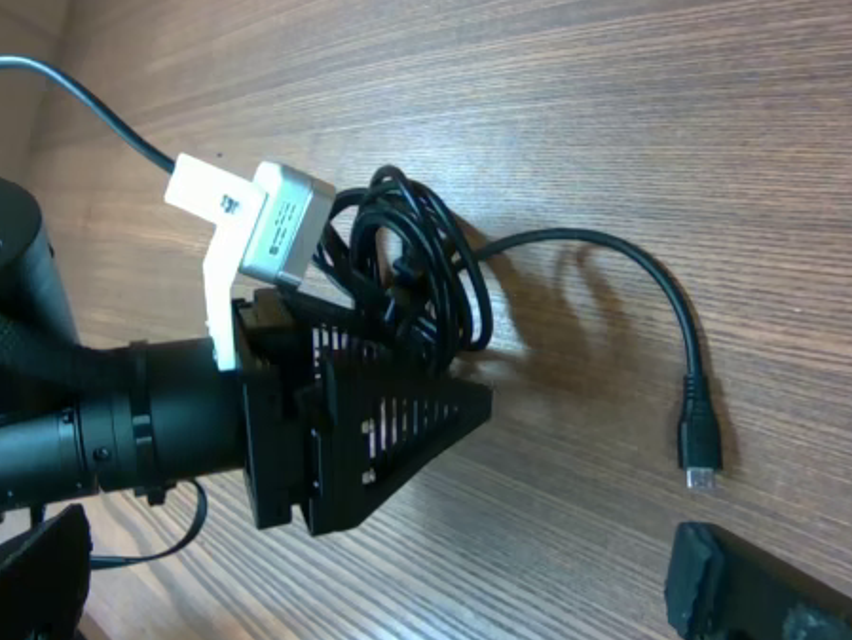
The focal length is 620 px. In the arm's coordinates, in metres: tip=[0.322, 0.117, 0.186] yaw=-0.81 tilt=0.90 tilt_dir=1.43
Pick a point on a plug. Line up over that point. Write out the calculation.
Plug: pixel (701, 452)
Spot straight below the gripper: (695, 503)
Error right in the image ≈ 0.007 m
Error up in the image ≈ 0.019 m
Image right, in the arm's axes = (cos(yaw), sin(yaw)) = (cos(-0.81), sin(-0.81)) = (0.689, -0.724)
Image up, in the arm's axes = (-sin(yaw), cos(yaw)) = (0.724, 0.689)
Move = error right × image right + error up × image up = 0.007 × (0.689, -0.724) + 0.019 × (0.724, 0.689) = (0.019, 0.008) m
New position = tip + move = (0.322, 0.117) + (0.019, 0.008) = (0.341, 0.125) m
Distance to move = √(0.019² + 0.008²) = 0.021 m
Lined up already (within 0.02 m)? 0.021 ≥ 0.02, so no
